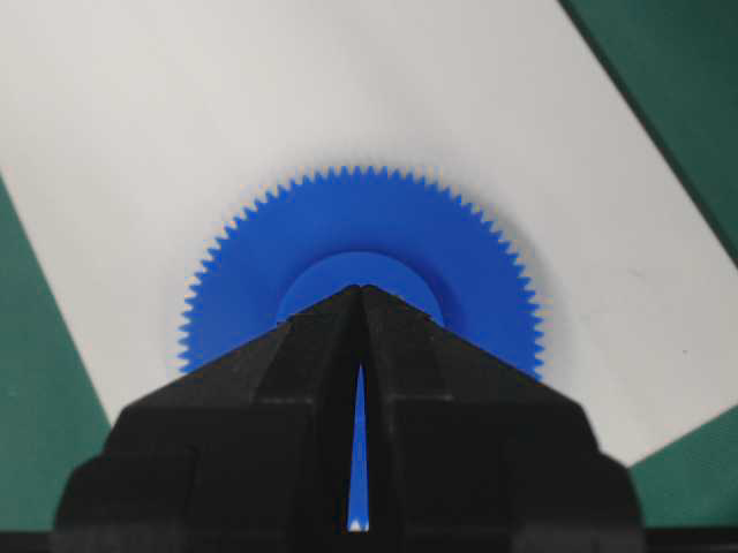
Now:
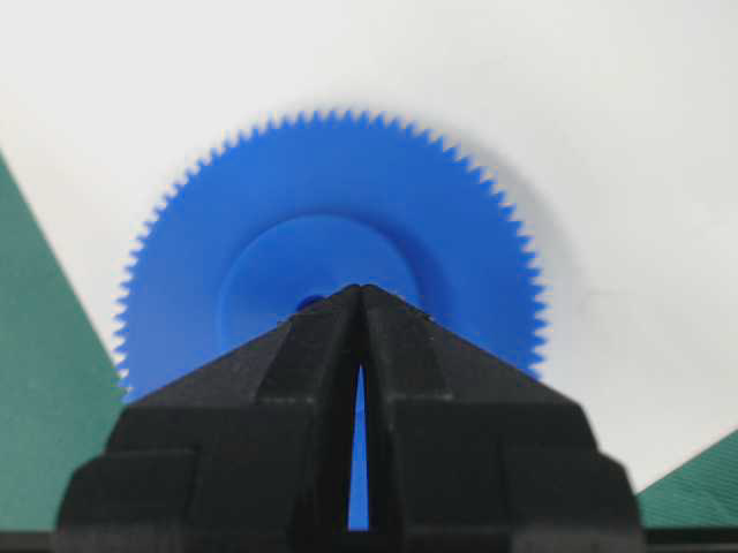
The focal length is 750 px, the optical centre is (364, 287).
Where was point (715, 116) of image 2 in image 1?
[617, 237]
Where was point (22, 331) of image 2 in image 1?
[19, 360]
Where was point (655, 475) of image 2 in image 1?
hidden
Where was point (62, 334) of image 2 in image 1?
[56, 366]
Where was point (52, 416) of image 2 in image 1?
[38, 437]
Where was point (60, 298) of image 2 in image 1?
[57, 335]
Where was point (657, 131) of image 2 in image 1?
[571, 244]
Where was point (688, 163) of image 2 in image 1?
[594, 272]
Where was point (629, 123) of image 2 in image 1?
[549, 235]
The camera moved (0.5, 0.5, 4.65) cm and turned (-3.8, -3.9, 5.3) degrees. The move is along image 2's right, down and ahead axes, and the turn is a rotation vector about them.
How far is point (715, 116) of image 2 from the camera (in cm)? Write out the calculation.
Match in image 1: (617, 237)
Lens distortion: small
Corrected for the turn = (617, 237) rotated by (3.8, 3.9, -5.3) degrees = (669, 158)
Parallax in x = 669 - 715 = -46 px
Pixels from centre = 669 - 364 = 305 px
Depth = (focal length * move right - pixels from centre * move ahead) / parallax = (750 * 0.5 - 305 * 4.65) / (-46) = (375 - 1418.25) / (-46) = -1043.25 / (-46) = 22.7 cm
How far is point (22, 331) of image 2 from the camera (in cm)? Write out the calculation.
Match in image 1: (19, 360)
Lens distortion: small
Corrected for the turn = (19, 360) rotated by (3.8, 3.9, -5.3) degrees = (86, 337)
Parallax in x = 86 - 22 = 64 px
Pixels from centre = 86 - 364 = -278 px
Depth = (focal length * move right - pixels from centre * move ahead) / parallax = (750 * 0.5 - (-278) * 4.65) / 64 = (375 - (-1292.7)) / 64 = 1667.7 / 64 = 26.1 cm
